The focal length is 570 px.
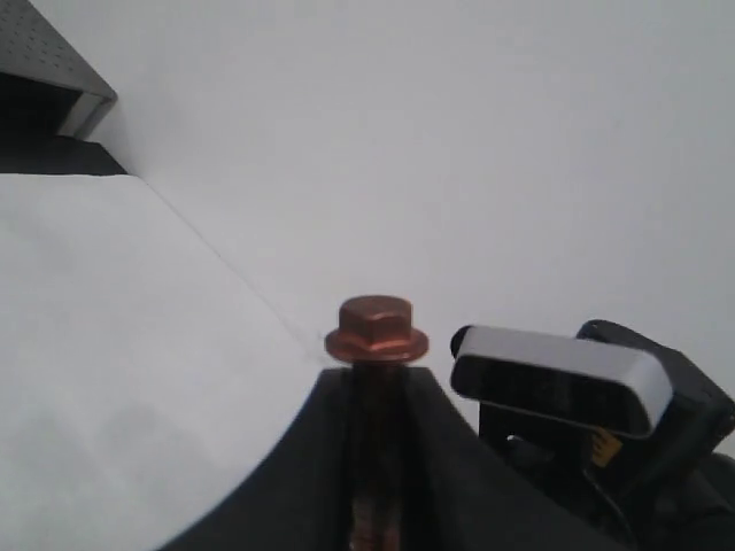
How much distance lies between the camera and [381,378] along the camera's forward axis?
0.343 ft

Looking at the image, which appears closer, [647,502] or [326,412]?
[326,412]

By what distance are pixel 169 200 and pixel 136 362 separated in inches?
11.52

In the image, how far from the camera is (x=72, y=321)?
1.494 ft

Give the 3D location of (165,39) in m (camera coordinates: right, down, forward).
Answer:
(-0.244, -0.255, 0.690)

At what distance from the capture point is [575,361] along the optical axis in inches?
8.46

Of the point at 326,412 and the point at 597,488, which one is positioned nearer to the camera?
the point at 326,412

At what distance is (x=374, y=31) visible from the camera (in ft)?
2.09

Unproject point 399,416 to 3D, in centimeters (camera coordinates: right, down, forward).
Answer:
(0.6, 3.0, 10.3)

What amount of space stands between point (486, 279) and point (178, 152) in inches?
15.93

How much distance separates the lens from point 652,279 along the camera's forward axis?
0.61 metres

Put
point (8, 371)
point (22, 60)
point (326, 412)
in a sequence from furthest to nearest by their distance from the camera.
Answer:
point (22, 60)
point (8, 371)
point (326, 412)

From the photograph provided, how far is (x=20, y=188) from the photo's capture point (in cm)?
53.1

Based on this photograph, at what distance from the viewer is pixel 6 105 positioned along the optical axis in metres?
0.59

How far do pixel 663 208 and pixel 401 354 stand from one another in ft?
1.91

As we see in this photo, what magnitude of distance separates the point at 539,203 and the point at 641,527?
443 mm

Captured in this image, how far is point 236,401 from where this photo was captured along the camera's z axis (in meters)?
0.53
